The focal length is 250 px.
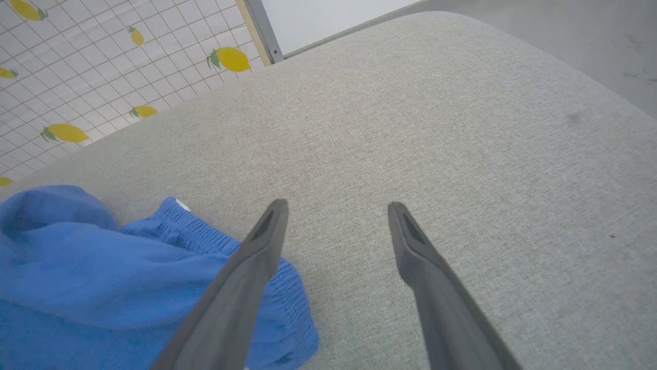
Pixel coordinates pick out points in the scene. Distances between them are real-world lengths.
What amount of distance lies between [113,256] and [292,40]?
102.5 cm

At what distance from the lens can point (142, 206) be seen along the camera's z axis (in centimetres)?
23.7

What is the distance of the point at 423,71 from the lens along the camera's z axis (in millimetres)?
277

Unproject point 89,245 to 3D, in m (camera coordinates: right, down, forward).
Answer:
(-0.116, 0.030, 0.117)

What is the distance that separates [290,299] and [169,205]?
0.138 meters

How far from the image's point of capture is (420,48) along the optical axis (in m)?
0.311

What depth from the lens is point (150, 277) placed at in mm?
107

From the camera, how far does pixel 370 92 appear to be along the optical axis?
269 mm

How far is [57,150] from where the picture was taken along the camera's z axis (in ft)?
2.636

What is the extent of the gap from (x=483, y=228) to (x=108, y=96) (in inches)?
39.64

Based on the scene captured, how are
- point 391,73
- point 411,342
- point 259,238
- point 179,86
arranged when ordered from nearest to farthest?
point 259,238
point 411,342
point 391,73
point 179,86

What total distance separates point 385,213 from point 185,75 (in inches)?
33.17

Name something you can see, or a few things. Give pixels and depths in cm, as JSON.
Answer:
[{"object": "lemon-print screen", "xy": [77, 77], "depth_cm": 68.1}]

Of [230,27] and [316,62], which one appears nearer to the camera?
[316,62]

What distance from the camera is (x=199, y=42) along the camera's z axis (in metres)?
0.720

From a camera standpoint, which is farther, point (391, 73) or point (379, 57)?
point (379, 57)

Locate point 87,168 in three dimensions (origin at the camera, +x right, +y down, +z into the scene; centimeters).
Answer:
(-30.9, -2.0, 31.1)

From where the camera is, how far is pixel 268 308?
117 millimetres
